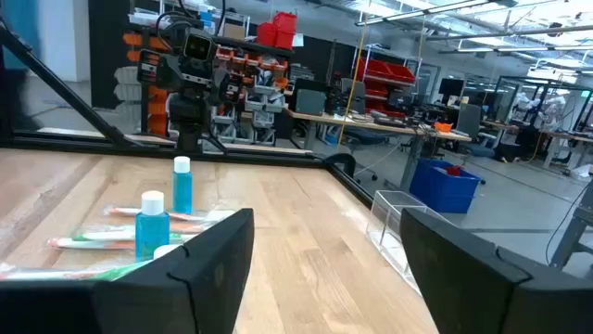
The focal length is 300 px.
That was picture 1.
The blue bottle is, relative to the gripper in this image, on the left.
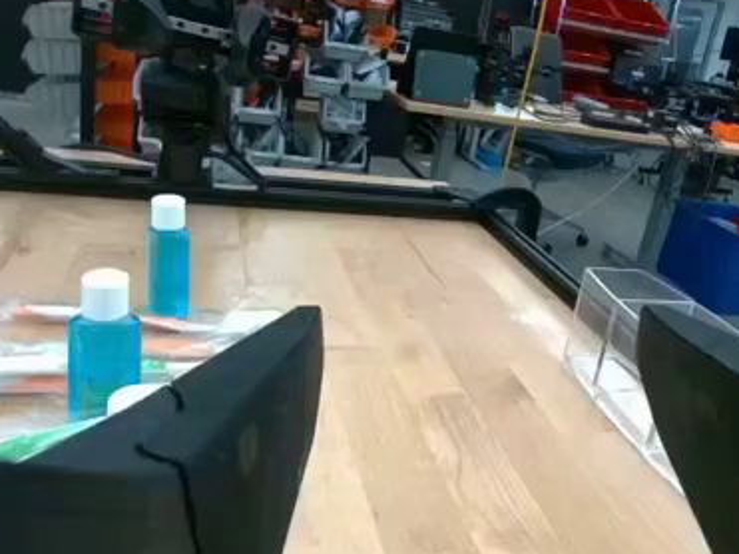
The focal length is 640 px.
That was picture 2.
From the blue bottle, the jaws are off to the right as seen in the photo.
